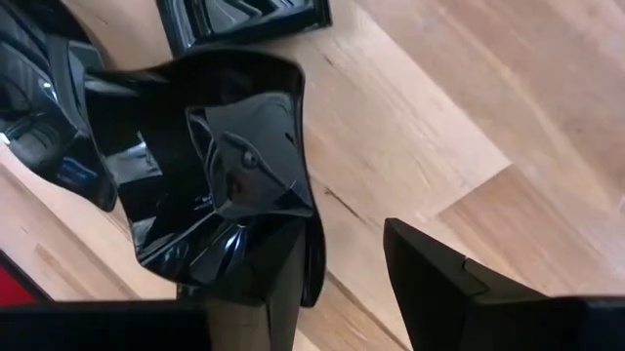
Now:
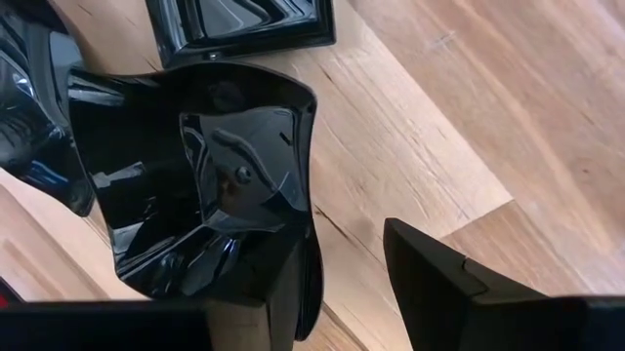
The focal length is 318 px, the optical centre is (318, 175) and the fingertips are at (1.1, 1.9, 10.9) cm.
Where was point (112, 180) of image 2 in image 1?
[130, 175]
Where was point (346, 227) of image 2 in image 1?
[353, 204]
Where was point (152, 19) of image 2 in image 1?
[164, 23]
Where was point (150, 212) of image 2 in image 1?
[164, 204]
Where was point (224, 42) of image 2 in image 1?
[228, 36]
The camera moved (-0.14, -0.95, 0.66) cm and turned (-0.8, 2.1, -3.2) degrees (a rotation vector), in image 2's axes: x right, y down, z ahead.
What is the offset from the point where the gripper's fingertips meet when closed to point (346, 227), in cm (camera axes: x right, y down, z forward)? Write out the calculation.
Match in image 1: (353, 204)
Lens distortion: small
Corrected for the turn = (353, 204) rotated by (0.8, -2.1, 3.2) degrees = (340, 201)
Disparity in y = 201 − 227 = -26 px
Pixels from centre = 201 − 175 = 26 px
Depth = (focal length × move down − pixels from centre × move ahead) ÷ disparity = (318 × (-0.95) − 26 × 0.66) ÷ (-26) = (-302.1 − 17.16) ÷ (-26) = -319.26 ÷ (-26) = 12.3 cm
Right of the camera = (x − centre x) × depth ÷ focal length = (346 − 318) × 12.3 ÷ 318 = 1.1 cm
Down from the camera = (y − centre y) × depth ÷ focal length = (227 − 175) × 12.3 ÷ 318 = 2.0 cm
From the fingertips = (right, down, depth) − fingertips = (1.1, 2.0, 12.3) − (1.1, 1.9, 10.9) = (0.0, 0.1, 1.4) cm
Between the fingers? maybe
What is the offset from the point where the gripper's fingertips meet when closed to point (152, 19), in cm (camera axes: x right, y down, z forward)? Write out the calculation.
Match in image 1: (164, 23)
Lens distortion: small, but there's too little parallax to triangulate reliably
Depth ≈ 10.9 cm
Right of the camera = (x − centre x) × depth ÷ focal length = (152 − 318) × 10.9 ÷ 318 = -5.7 cm
Down from the camera = (y − centre y) × depth ÷ focal length = (19 − 175) × 10.9 ÷ 318 = -5.3 cm
From the fingertips = (right, down, depth) − fingertips = (-5.7, -5.3, 10.9) − (1.1, 1.9, 10.9) = (-6.8, -7.2, 0.0) cm
Between the fingers? no
